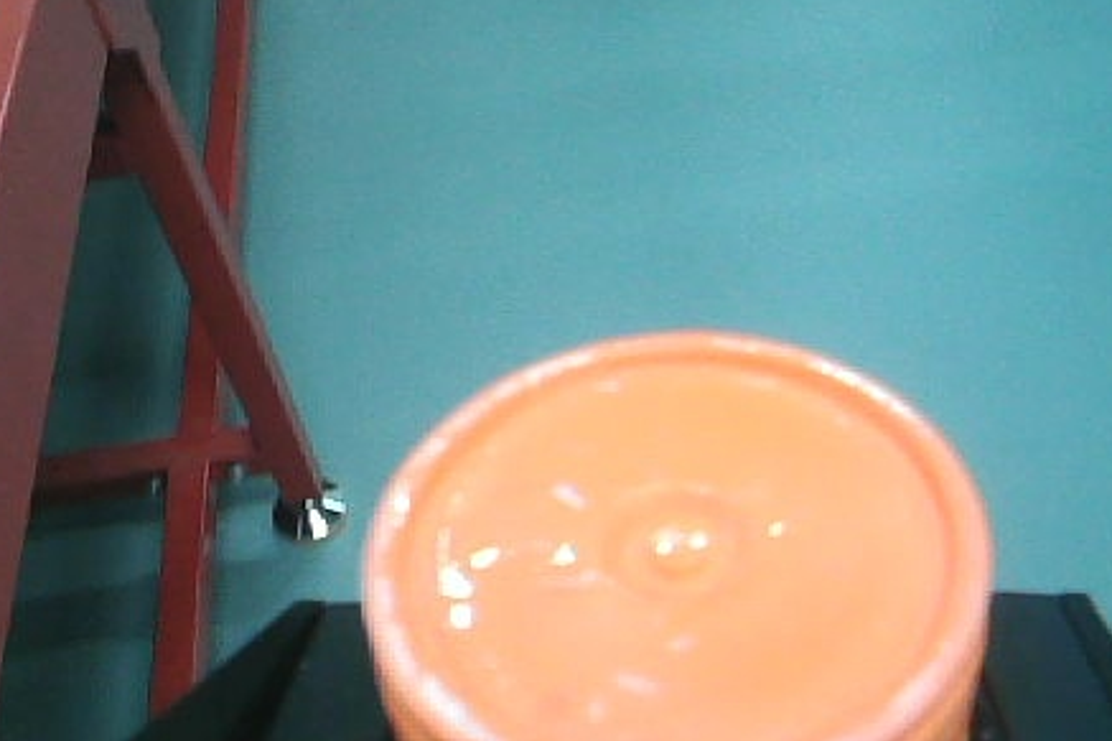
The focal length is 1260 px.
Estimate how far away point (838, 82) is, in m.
1.841
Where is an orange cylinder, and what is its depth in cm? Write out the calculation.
Location: (680, 584)
Endpoints: (375, 660), (983, 660)
Span in the image = 983 - 375 = 608 px
Physical span ≈ 4.8 cm
Distance = focal length * physical span / span in the image = 1260 * 4.8 / 608 = 9.9 cm
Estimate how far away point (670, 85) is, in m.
1.832
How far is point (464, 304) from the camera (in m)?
1.559
